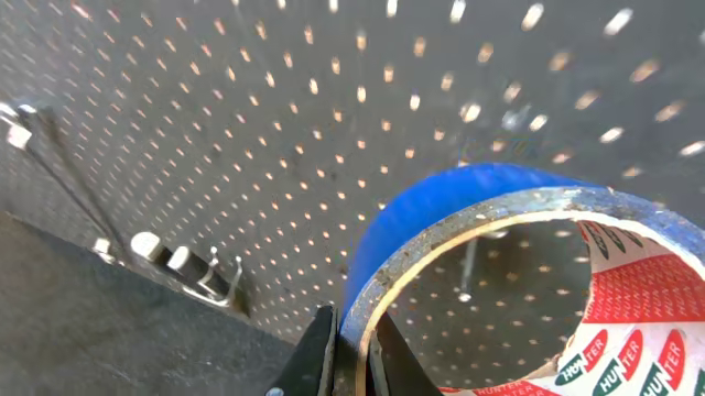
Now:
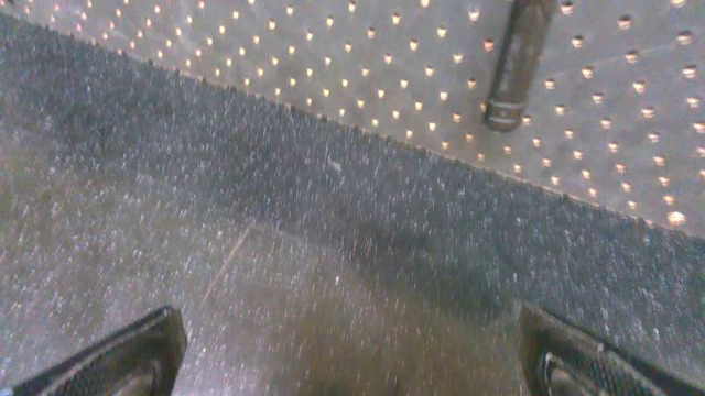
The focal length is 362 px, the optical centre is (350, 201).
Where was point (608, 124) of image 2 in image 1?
out of view
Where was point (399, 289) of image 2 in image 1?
out of view
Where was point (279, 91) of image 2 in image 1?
out of view
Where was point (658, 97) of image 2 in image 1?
out of view
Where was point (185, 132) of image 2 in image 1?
out of view
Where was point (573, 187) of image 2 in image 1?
out of view
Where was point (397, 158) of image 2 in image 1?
out of view
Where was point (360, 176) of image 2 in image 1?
out of view
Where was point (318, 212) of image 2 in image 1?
out of view
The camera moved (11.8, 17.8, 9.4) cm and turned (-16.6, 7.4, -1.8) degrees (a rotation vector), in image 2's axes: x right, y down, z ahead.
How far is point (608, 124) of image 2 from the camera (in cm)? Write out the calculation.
Same point in image 1: out of view, so can't triangulate
Depth by eye ≈ 19.9 cm
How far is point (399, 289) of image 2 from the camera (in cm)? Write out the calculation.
Same point in image 1: out of view, so can't triangulate
Depth by eye ≈ 21.2 cm
